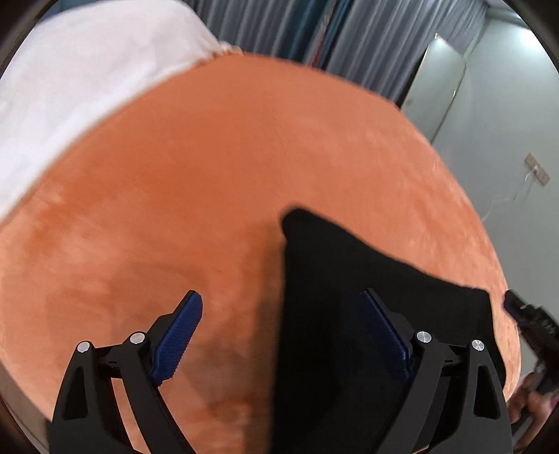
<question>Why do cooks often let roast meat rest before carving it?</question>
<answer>Resting helps the meat keep its juices when it is cut.</answer>
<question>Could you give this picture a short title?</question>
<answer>Handling Laundry on a Bed</answer>
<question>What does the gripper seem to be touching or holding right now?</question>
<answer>A piece of dark cloth</answer>
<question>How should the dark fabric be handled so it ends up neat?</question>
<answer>Grip the edges and smooth it flat</answer>
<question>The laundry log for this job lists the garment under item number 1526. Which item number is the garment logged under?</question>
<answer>Item number 1526</answer>
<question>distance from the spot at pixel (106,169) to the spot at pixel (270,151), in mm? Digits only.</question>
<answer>283</answer>
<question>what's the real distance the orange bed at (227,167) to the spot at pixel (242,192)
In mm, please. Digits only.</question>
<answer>58</answer>
